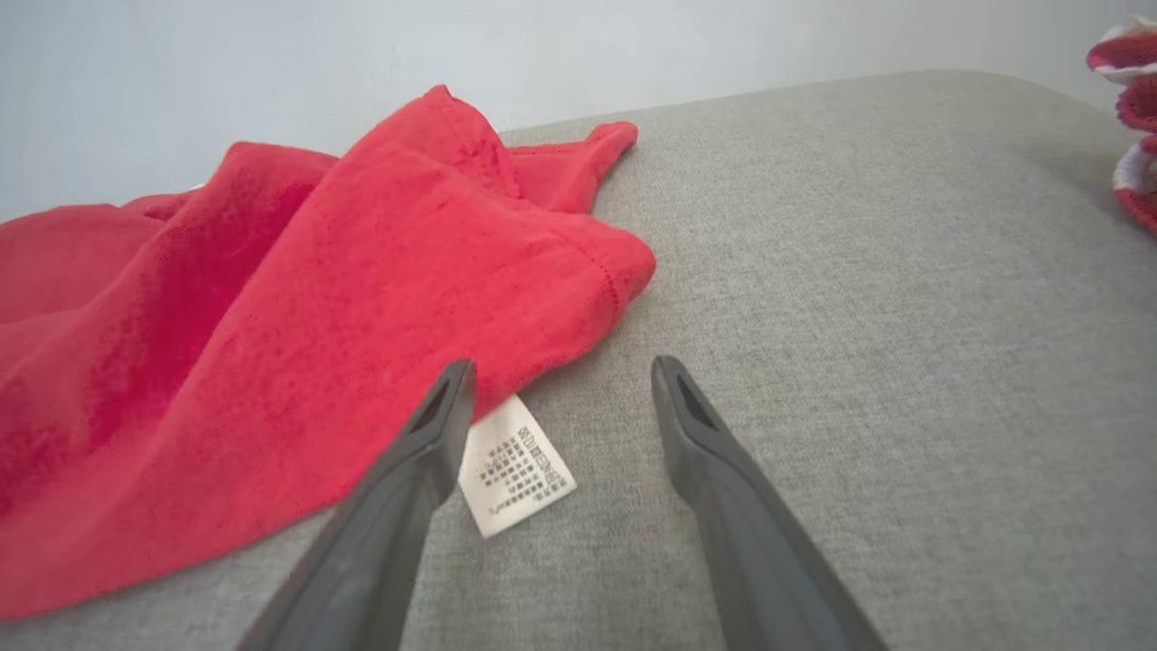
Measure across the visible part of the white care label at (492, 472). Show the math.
True size ≈ 2.6 cm
Edge pixels: (462, 491), (549, 439)
Apparent size = sqrt((549 - 462)^2 + (491 - 439)^2) = 101 px
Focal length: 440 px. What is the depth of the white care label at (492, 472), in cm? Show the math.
Depth = focal length * true size / apparent size = 440 * 2.6 / 101 = 11.3 cm
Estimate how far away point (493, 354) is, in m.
0.130
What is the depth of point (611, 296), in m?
0.135
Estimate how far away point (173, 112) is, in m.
0.452
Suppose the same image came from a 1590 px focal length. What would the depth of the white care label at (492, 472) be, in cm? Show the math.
Depth = focal length * true size / apparent size = 1590 * 2.6 / 101 = 40.9 cm
